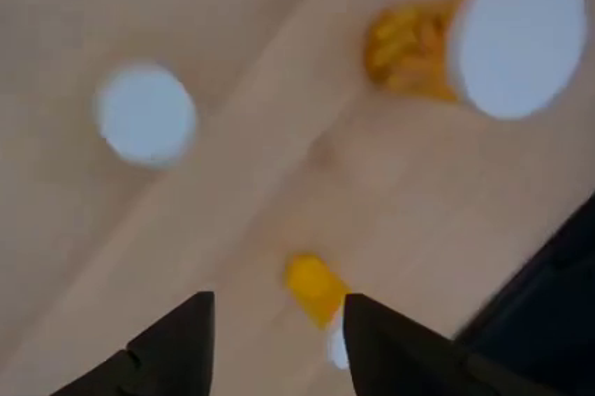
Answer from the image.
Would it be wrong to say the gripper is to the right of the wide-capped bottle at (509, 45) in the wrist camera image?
yes

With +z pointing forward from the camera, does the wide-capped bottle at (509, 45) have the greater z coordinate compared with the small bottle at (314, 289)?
no

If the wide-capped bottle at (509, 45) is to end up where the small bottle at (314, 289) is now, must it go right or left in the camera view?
left

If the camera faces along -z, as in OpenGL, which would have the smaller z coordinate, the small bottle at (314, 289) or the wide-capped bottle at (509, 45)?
the small bottle

